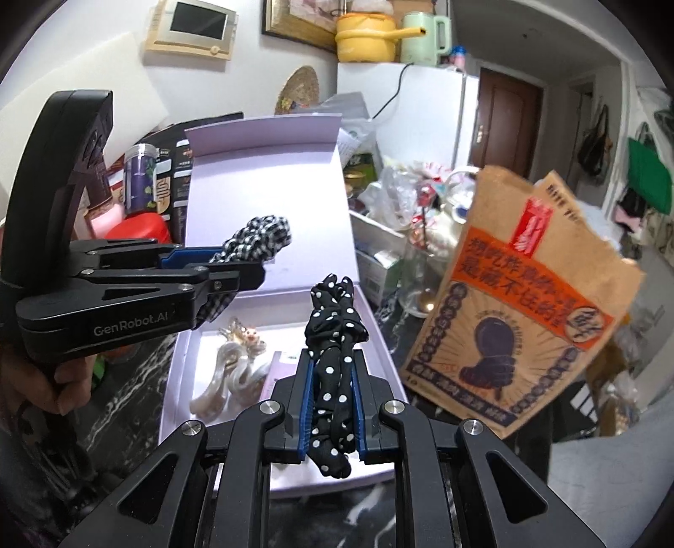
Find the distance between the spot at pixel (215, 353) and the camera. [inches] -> 11.8
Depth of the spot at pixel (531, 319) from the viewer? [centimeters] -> 15.0
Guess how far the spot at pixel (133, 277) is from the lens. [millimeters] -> 92
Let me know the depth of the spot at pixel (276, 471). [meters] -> 0.197
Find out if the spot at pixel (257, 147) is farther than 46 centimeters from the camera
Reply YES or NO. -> NO
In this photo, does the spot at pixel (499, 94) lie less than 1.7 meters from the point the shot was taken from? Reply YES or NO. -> NO
